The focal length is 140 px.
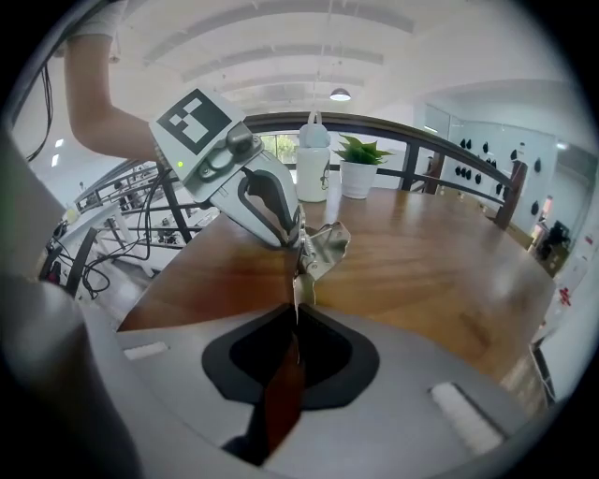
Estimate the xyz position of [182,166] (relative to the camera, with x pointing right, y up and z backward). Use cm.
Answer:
(-10.5, 6.4, -10.1)

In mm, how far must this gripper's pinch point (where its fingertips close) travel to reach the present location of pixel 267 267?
72

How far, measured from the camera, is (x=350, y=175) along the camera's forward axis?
0.342 metres

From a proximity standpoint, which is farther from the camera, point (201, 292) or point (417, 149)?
point (417, 149)

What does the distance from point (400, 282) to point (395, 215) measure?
209 millimetres

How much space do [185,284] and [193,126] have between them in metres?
0.172

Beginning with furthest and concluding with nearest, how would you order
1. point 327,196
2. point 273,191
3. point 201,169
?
point 327,196 > point 273,191 > point 201,169

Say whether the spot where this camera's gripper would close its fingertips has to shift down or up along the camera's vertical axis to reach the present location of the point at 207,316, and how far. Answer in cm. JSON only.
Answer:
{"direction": "down", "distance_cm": 2.4}

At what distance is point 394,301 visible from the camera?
12.2 centimetres

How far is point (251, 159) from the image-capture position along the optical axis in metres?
0.150

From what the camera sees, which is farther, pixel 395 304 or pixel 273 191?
pixel 273 191

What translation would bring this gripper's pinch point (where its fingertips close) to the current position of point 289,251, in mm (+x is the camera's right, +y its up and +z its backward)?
(-3, 33, -88)

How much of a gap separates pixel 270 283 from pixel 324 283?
0.194ft

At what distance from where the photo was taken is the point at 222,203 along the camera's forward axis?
14.6cm

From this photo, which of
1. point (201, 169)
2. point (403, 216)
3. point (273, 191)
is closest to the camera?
point (201, 169)

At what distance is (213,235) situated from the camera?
0.766 feet

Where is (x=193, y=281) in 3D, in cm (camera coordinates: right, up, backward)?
(-12.7, -5.5, -14.7)

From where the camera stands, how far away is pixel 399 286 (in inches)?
5.35

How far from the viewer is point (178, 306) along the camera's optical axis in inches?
4.59

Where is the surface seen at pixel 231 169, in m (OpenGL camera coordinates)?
(-0.073, 0.075, -0.143)

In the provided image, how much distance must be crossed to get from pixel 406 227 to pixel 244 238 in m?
0.305

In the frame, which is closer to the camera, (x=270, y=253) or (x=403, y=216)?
(x=270, y=253)

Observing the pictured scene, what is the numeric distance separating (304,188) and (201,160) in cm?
25.3

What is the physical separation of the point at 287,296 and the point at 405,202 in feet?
1.460

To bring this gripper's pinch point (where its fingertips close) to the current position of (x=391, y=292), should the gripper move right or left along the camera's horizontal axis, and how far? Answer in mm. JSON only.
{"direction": "right", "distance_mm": 109}

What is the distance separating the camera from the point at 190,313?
112mm

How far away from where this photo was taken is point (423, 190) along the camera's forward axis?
1.949 meters
